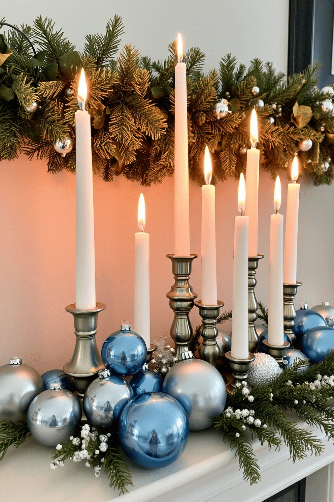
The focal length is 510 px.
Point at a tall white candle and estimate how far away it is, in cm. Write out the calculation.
Location: (85, 205)
Edges: (83, 71), (85, 307)
Size in pixels = √((85 − 83)² + (307 − 71)²) = 236 px
True size ≈ 29.0 cm
Depth = focal length × true size / size in pixels = 510 × 29.0 / 236 = 62.7 cm
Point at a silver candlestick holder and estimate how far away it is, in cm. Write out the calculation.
Location: (180, 302)
Edges: (179, 360), (181, 256)
Size in pixels = √((181 − 179)² + (360 − 256)²) = 104 px
True size ≈ 14.5 cm
Depth = focal length × true size / size in pixels = 510 × 14.5 / 104 = 71.1 cm
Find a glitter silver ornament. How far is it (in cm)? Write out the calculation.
Location: (196, 390)
Edges: (182, 353), (212, 423)
Size in pixels = √((212 − 182)² + (423 − 353)²) = 76 px
True size ≈ 9.2 cm
Depth = focal length × true size / size in pixels = 510 × 9.2 / 76 = 61.7 cm
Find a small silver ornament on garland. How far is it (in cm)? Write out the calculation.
Location: (263, 369)
Edges: (250, 384), (273, 357)
Size in pixels = √((273 − 250)² + (384 − 357)²) = 35 px
True size ≈ 4.8 cm
Depth = focal length × true size / size in pixels = 510 × 4.8 / 35 = 69.9 cm
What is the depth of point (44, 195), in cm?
76.0
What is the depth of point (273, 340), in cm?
74.1
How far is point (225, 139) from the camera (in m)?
0.835
